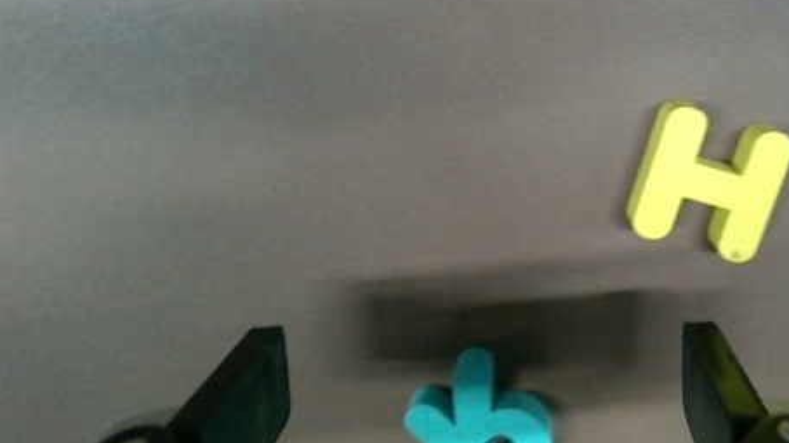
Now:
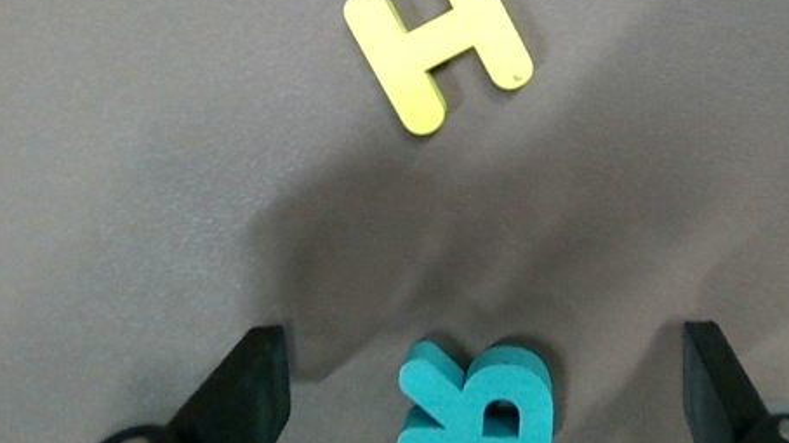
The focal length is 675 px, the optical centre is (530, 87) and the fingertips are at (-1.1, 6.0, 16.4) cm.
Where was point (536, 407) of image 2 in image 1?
[533, 442]
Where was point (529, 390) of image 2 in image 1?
[528, 429]
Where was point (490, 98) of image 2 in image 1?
[696, 247]
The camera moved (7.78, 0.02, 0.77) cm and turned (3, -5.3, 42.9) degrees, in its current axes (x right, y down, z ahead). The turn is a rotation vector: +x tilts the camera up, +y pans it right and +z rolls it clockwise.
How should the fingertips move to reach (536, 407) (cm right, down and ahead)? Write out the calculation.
In image 1: (533, 442)
Lens distortion: small
With the camera's turn undone = (533, 442) rotated by (-3, 5.3, -42.9) degrees = (858, 368)
Parallax in x = 858 - 536 = 322 px
Pixels from centre = 858 - 530 = 328 px
Depth = (focal length * move right - pixels from centre * move ahead) / parallax = (675 * 7.78 - 328 * 0.77) / 322 = (5251.5 - 252.56) / 322 = 4998.94 / 322 = 15.5 cm
Right of the camera = (x - centre x) * depth / focal length = (536 - 530) * 15.5 / 675 = 0.1 cm
Down from the camera = (y - centre y) * depth / focal length = (407 - 87) * 15.5 / 675 = 7.3 cm
Offset = (right, down, depth) - fingertips = (0.1, 7.3, 15.5) - (-1.1, 6.0, 16.4) = (1.2, 1.3, -0.9) cm
Between the fingers? maybe
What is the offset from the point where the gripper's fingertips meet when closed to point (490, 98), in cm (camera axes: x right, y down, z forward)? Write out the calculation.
In image 1: (696, 247)
Lens distortion: small
With the camera's turn undone = (696, 247) rotated by (-3, 5.3, -42.9) degrees = (841, 101)
Parallax in x = 841 - 490 = 351 px
Pixels from centre = 841 - 530 = 311 px
Depth = (focal length * move right - pixels from centre * move ahead) / parallax = (675 * 7.78 - 311 * 0.77) / 351 = (5251.5 - 239.47) / 351 = 5012.03 / 351 = 14.3 cm
Right of the camera = (x - centre x) * depth / focal length = (490 - 530) * 14.3 / 675 = -0.8 cm
Down from the camera = (y - centre y) * depth / focal length = (98 - 87) * 14.3 / 675 = 0.2 cm
Offset = (right, down, depth) - fingertips = (-0.8, 0.2, 14.3) - (-1.1, 6.0, 16.4) = (0.3, -5.8, -2.1) cm
Between the fingers? no
